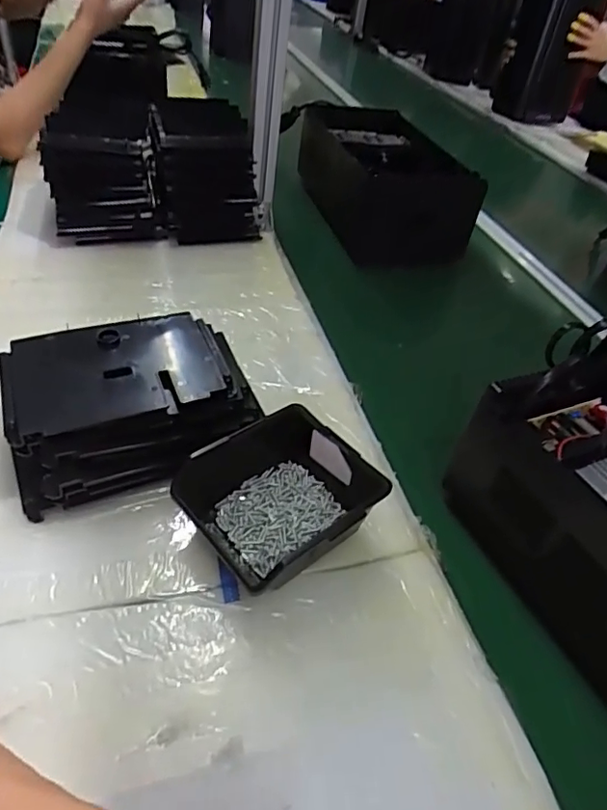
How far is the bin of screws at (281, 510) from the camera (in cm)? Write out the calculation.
Edge pixels: (217, 555), (351, 446)
True span ≈ 13.9 cm
Span in pixels = √((351 − 217)² + (555 − 446)²) = 173 px
Focal length ≈ 540 px
Distance from the camera = focal length × true span / span in pixels = 540 × 13.9 / 173 = 43.4 cm
